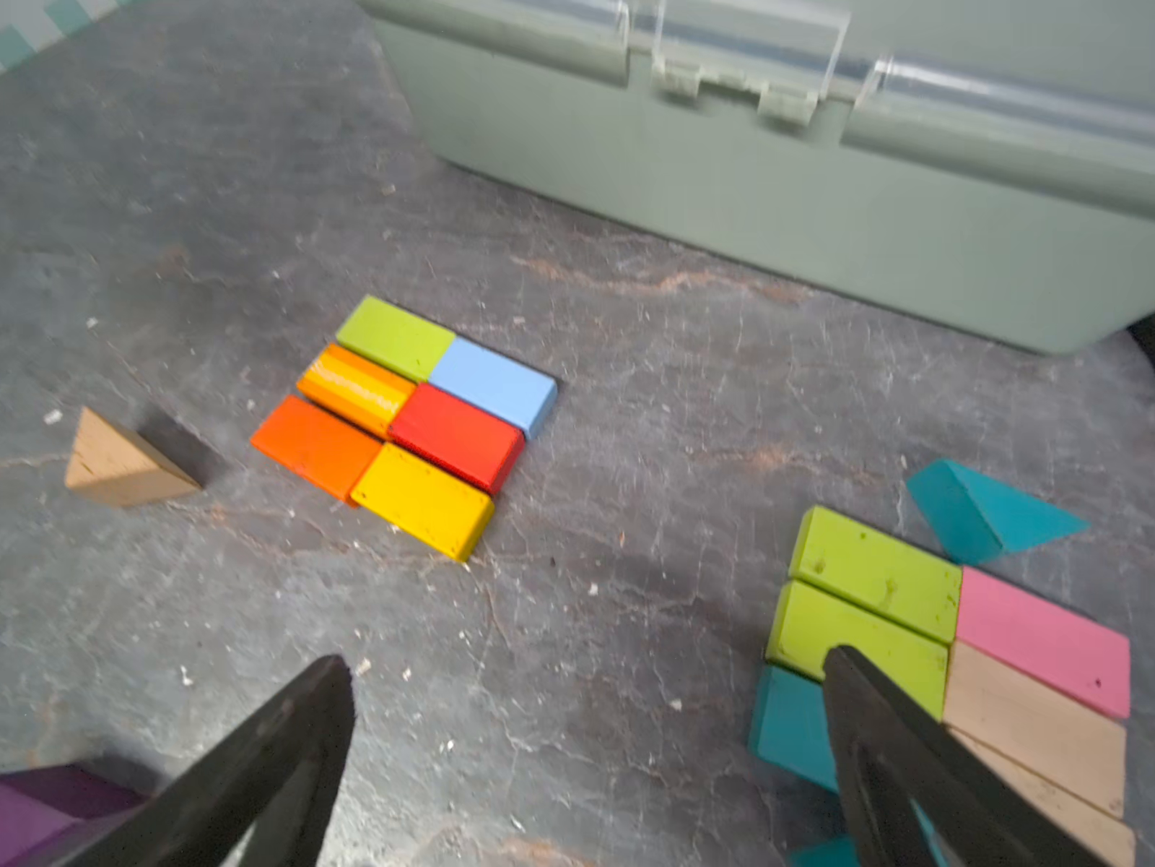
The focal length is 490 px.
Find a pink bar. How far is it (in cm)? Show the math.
Location: (1073, 654)
Edge pixels: (1030, 676), (1062, 608)
Span in pixels = √((1062 - 1030)² + (676 - 608)²) = 75 px
True span ≈ 2.9 cm
Depth = focal length · true span / span in pixels = 490 · 2.9 / 75 = 18.9 cm
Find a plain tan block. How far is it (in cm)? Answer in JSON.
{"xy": [120, 474], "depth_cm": 21.6}
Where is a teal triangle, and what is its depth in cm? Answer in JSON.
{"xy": [1025, 522], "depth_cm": 19.3}
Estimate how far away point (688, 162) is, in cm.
24.4
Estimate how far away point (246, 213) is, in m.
0.324
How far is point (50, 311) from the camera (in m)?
0.293
